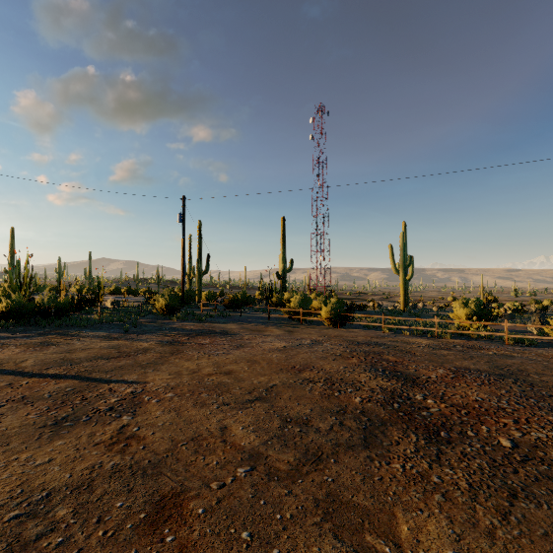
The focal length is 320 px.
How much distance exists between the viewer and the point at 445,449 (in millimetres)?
4046

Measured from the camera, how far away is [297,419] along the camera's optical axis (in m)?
4.77

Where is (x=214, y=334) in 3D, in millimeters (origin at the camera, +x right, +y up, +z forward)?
(-2802, -2631, 13940)

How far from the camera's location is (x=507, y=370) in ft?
26.4

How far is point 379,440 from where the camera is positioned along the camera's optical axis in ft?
14.0

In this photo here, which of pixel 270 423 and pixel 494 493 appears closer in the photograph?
pixel 494 493

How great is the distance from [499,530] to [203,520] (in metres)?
2.48

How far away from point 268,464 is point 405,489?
4.68 ft

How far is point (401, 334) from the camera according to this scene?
15.7 meters

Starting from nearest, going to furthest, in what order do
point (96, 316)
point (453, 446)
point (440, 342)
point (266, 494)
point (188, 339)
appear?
point (266, 494), point (453, 446), point (188, 339), point (440, 342), point (96, 316)

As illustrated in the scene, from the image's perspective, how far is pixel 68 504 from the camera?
2850 millimetres

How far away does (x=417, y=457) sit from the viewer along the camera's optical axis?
3.79 metres

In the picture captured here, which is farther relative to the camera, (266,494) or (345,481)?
(345,481)

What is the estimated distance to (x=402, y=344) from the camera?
12.3m

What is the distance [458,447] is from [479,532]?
158cm

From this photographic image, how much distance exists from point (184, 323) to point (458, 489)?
15.7 metres

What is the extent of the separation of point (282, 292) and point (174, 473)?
28.9 metres

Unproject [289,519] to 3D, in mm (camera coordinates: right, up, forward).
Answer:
(103, -2132, 2770)

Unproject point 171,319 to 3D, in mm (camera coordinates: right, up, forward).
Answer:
(-6339, -2644, 18559)

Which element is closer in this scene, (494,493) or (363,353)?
(494,493)

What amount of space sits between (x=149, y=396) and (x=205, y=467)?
8.66ft

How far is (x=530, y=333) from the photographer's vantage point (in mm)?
18686

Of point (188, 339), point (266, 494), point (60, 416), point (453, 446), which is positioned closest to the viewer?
point (266, 494)
